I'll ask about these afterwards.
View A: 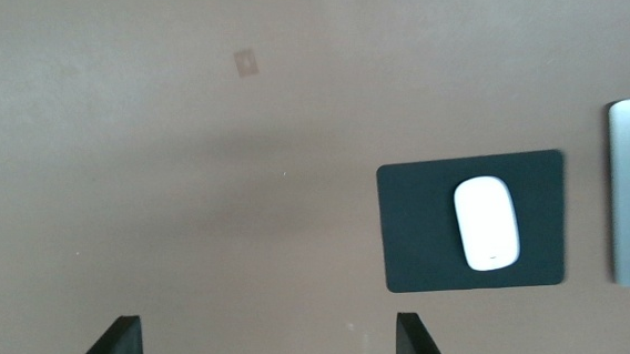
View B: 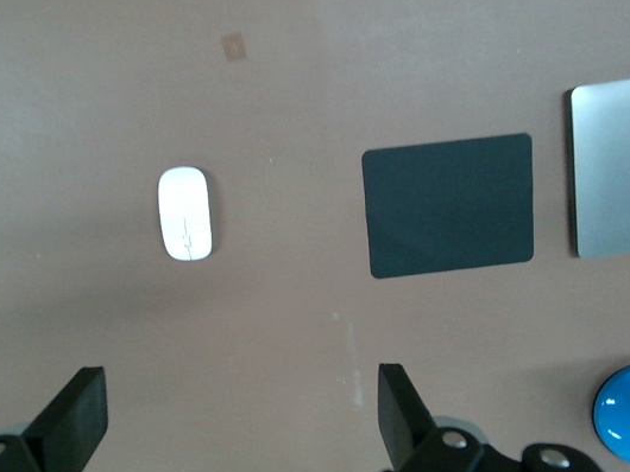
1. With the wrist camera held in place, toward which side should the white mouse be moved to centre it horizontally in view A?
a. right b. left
b. left
